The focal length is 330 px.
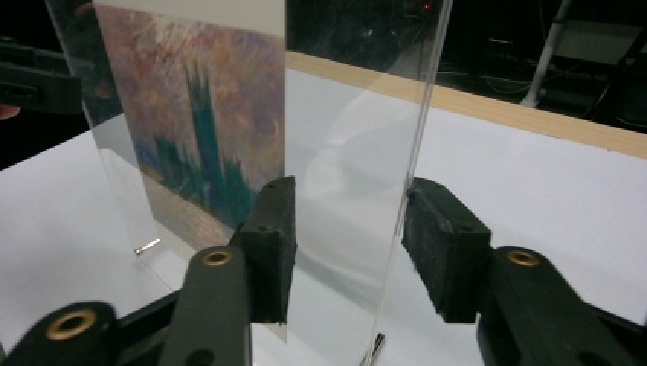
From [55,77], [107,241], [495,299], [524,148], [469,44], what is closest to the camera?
[495,299]

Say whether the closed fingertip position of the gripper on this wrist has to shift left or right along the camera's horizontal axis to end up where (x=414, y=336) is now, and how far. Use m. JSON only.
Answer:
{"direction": "right", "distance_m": 0.057}

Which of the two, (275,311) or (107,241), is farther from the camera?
(107,241)

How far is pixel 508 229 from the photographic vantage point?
299 millimetres

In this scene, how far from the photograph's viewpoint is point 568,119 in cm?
44.4

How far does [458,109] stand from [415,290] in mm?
316

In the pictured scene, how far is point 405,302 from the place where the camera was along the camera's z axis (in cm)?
25.8

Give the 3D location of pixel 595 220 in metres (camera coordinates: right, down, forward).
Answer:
(0.246, 0.034, 0.296)

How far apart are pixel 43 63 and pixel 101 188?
0.218 metres

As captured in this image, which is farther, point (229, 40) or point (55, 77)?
point (55, 77)

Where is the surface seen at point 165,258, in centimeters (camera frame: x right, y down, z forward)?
(-13.9, 6.7, 29.1)

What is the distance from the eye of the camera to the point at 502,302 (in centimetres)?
6.0

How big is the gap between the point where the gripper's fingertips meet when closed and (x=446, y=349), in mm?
178

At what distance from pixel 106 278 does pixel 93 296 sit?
18 mm

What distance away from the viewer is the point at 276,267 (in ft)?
0.236

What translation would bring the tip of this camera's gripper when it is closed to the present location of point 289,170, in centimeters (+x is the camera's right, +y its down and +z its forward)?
(-2.2, -1.1, 1.5)

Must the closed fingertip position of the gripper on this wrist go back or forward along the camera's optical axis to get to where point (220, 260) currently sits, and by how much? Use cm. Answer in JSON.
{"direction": "back", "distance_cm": 4.2}

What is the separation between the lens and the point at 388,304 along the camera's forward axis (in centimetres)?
25.8

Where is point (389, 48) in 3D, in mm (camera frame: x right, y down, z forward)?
(17, -33, 82)

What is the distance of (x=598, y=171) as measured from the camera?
13.31 inches

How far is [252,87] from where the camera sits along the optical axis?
132 mm

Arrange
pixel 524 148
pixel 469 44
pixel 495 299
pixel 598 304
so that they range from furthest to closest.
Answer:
pixel 469 44
pixel 524 148
pixel 598 304
pixel 495 299

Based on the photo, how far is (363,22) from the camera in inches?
3.24

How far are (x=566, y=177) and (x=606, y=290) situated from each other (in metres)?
0.129

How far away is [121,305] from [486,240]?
1.003ft

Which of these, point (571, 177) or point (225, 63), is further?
point (571, 177)
